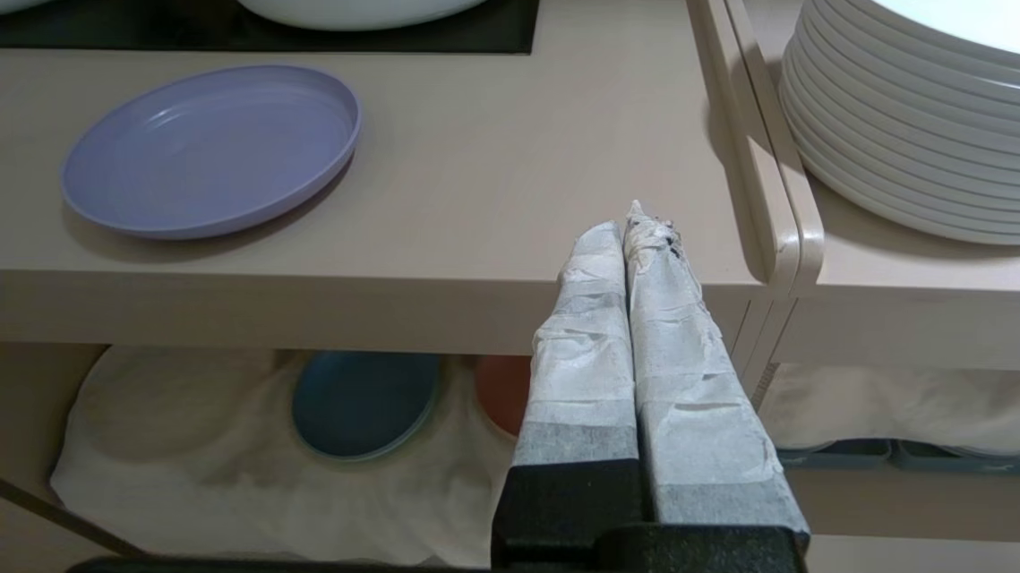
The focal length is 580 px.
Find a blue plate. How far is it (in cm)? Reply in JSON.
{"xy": [364, 390], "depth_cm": 70.3}
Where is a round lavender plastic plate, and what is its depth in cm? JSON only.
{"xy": [212, 153], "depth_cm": 38.3}
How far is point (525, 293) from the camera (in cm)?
32.4
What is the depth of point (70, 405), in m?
0.731
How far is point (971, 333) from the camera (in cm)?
34.3
